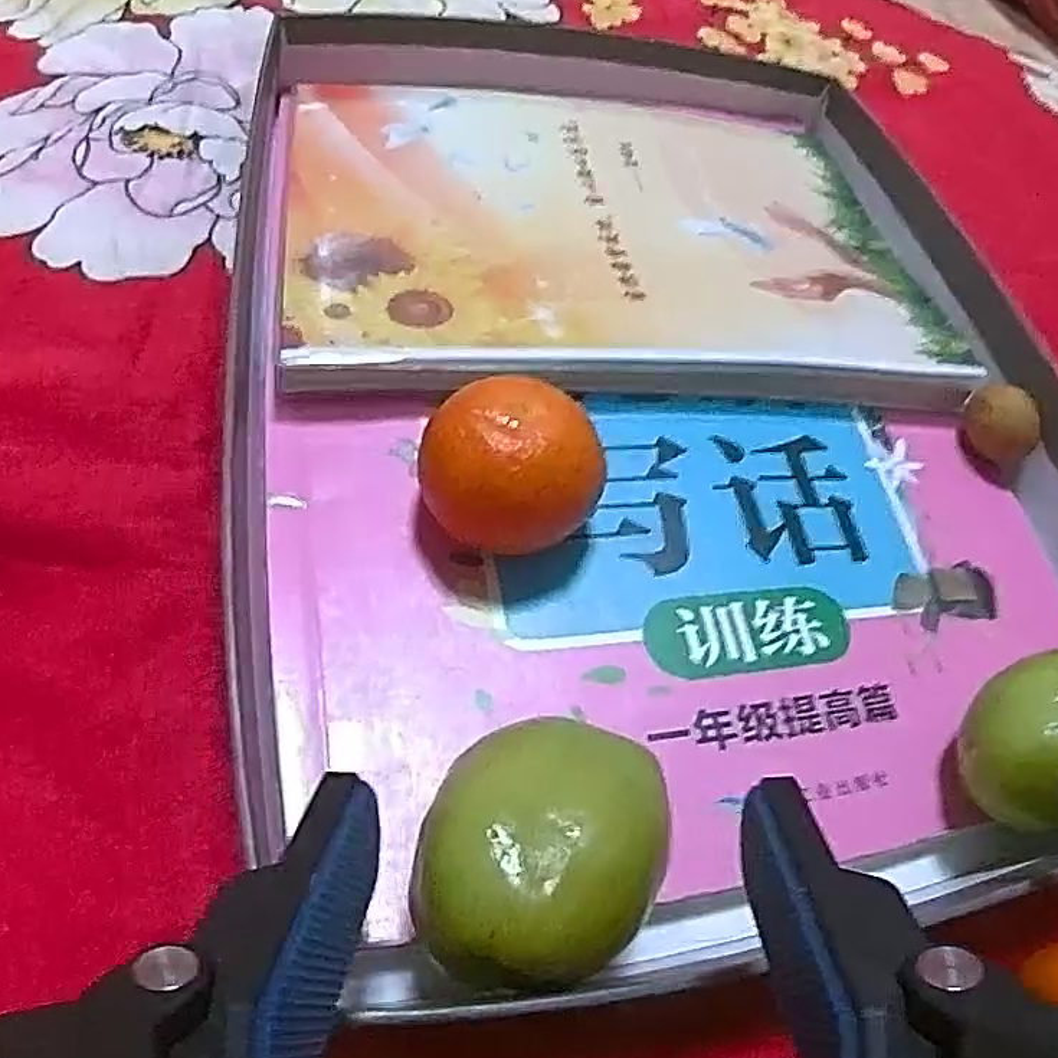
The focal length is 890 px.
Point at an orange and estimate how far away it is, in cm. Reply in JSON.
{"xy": [510, 457], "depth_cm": 17.5}
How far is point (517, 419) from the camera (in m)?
0.178
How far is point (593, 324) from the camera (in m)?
0.224
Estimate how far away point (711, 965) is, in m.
0.134
